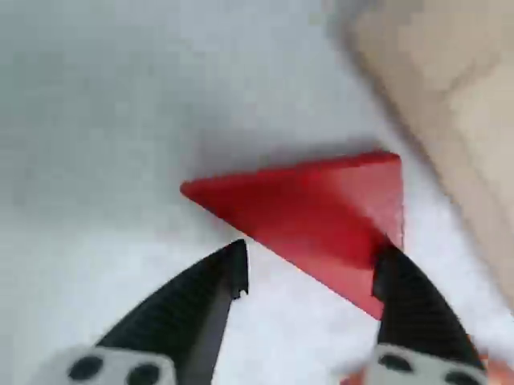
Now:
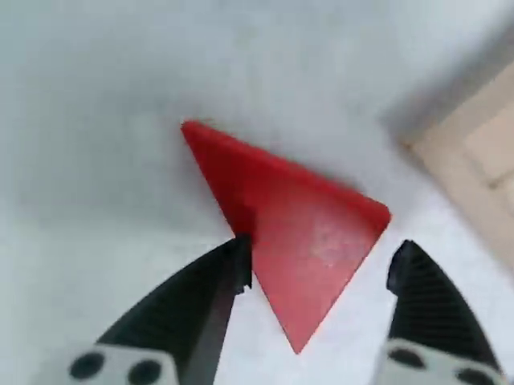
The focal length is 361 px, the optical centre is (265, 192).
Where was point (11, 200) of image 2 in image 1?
out of view
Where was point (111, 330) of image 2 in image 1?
on the gripper
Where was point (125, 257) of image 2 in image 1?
[47, 132]
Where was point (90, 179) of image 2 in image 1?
[16, 25]
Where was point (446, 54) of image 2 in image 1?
out of view
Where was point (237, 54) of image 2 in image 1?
out of view
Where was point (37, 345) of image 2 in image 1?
out of view
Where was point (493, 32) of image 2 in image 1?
out of view
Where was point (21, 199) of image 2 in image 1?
out of view
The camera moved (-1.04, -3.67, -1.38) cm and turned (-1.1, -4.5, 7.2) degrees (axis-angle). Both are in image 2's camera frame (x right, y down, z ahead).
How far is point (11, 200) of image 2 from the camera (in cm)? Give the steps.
Match in image 1: out of view, so can't triangulate
Estimated depth ≈ 12.7 cm
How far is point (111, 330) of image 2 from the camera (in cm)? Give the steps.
Match in image 1: it moves with the camera, so can't triangulate
Estimated depth ≈ 8.6 cm
